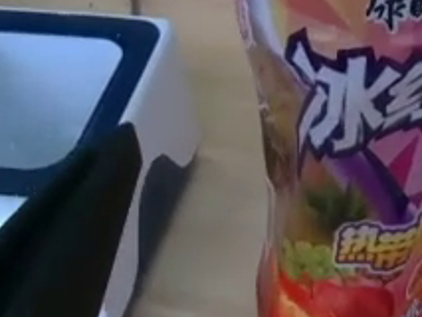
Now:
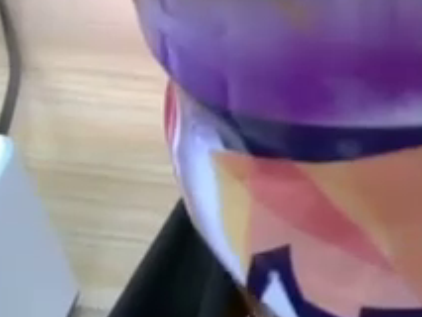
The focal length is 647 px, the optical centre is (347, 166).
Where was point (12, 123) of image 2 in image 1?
hidden
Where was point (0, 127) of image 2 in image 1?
hidden
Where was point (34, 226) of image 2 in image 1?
[180, 87]
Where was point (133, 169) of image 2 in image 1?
[230, 71]
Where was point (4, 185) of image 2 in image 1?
[168, 52]
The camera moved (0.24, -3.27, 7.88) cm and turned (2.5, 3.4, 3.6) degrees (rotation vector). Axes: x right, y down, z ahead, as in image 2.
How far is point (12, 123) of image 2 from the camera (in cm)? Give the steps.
In image 1: hidden, so can't triangulate
Estimated depth ~ 29.1 cm
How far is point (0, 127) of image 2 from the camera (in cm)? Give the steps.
In image 1: hidden, so can't triangulate
Estimated depth ~ 28.7 cm
